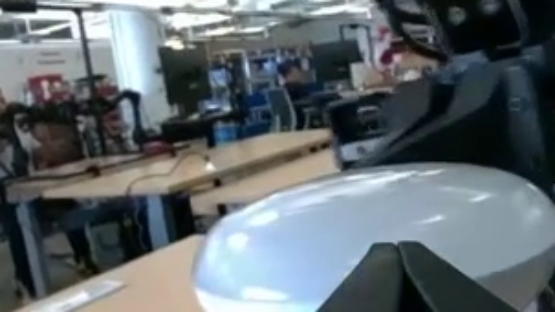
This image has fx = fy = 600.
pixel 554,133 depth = 0.2 m
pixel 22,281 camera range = 3.5 m
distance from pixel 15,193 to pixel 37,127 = 0.5 m
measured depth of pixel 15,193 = 3.3 m
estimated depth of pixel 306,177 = 2.5 m
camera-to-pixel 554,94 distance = 0.2 m
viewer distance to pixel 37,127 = 3.6 m
